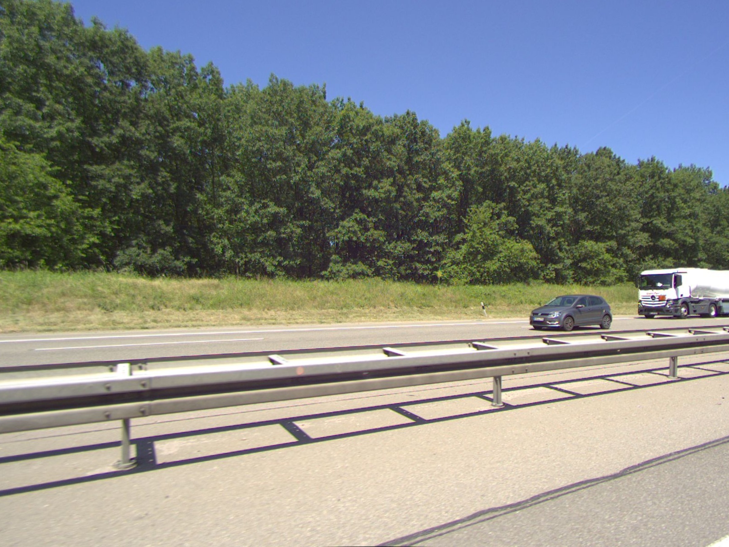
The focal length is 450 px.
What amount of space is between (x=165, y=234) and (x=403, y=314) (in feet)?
64.5

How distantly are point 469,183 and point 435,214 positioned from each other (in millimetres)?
5665

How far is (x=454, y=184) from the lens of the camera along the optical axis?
47.6 metres

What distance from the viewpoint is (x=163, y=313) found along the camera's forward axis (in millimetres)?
21892

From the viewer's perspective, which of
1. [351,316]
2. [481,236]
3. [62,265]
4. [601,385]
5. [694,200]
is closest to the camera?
[601,385]

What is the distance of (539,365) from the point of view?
5.36 meters

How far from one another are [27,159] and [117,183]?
7.39 m

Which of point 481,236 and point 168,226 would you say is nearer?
point 168,226

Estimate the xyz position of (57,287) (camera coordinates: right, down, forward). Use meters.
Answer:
(-14.48, 0.65, 21.69)

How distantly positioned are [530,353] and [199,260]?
3984 centimetres

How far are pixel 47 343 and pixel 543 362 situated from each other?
13344 millimetres

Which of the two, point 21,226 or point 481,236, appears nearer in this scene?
point 21,226

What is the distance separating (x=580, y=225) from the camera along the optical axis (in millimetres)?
62099

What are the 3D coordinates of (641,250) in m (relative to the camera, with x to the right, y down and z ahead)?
(42.27, -3.43, 67.01)

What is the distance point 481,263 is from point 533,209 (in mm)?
11726

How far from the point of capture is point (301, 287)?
90.3 ft

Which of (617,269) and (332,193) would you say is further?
(617,269)

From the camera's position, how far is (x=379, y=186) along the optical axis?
39364mm

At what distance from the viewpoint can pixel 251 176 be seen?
40.5 metres

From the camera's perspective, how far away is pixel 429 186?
53.5 meters

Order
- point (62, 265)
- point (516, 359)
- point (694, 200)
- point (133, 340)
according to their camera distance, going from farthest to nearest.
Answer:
point (694, 200) → point (62, 265) → point (133, 340) → point (516, 359)

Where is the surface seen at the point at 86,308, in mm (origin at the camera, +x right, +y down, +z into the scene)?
(-12686, 1529, 20970)

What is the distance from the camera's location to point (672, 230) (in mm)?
63632
